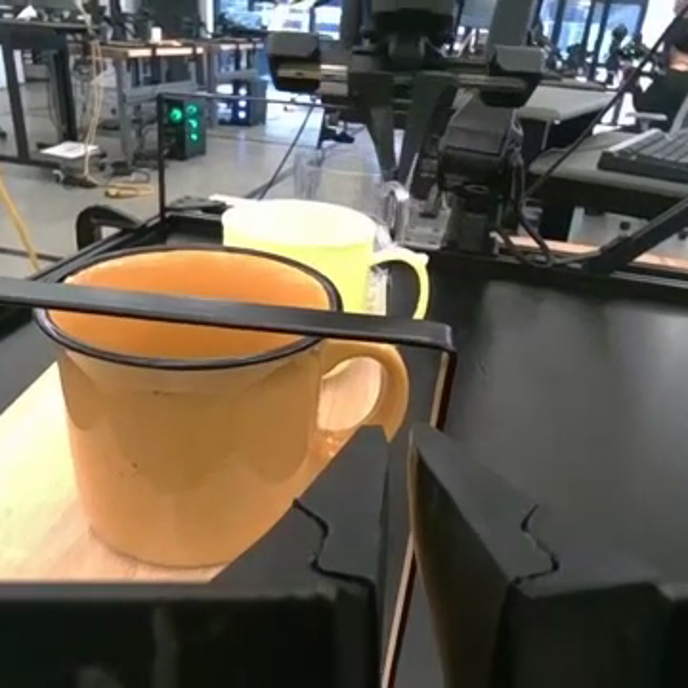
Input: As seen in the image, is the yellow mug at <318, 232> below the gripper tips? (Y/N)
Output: N
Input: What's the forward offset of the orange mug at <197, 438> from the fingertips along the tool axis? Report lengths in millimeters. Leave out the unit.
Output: 90
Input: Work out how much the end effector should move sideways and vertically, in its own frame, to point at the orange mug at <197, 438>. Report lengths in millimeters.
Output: left 59 and down 44
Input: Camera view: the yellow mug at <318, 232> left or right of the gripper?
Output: left
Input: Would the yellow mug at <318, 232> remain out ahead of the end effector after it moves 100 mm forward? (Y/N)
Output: Y
